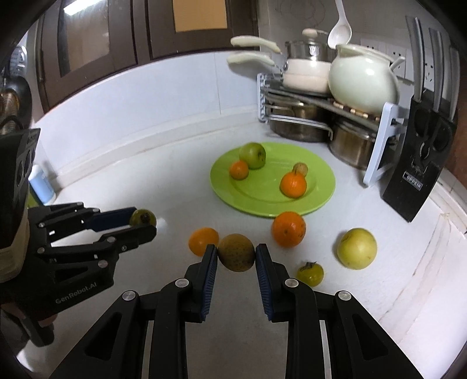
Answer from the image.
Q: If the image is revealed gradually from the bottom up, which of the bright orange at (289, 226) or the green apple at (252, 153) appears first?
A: The bright orange
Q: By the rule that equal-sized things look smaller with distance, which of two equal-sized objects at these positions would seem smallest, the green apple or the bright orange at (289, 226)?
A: The green apple
